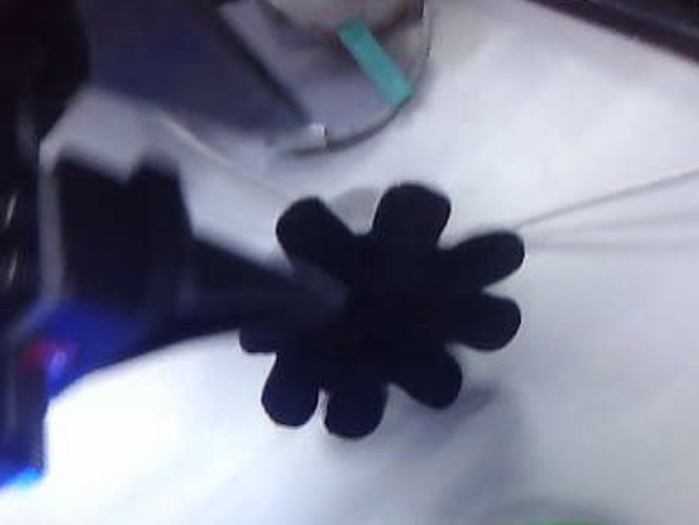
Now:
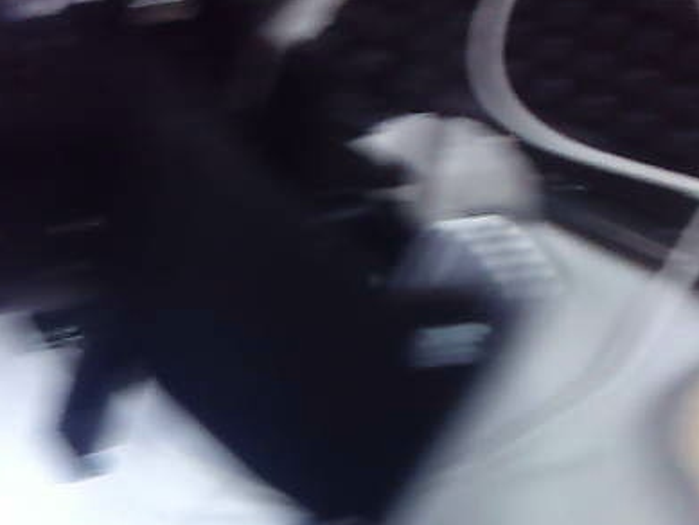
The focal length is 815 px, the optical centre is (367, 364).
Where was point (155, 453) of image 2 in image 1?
hidden
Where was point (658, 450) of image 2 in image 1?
out of view
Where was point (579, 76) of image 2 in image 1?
out of view
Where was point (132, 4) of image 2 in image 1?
out of view
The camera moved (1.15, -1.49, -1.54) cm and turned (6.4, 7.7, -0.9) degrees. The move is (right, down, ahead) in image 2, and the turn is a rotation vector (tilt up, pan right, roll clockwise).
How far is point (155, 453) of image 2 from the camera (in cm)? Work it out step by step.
In image 1: hidden, so can't triangulate
Depth by eye ≈ 30.6 cm
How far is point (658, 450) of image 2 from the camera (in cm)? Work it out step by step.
In image 1: out of view, so can't triangulate
Depth by eye ≈ 29.5 cm
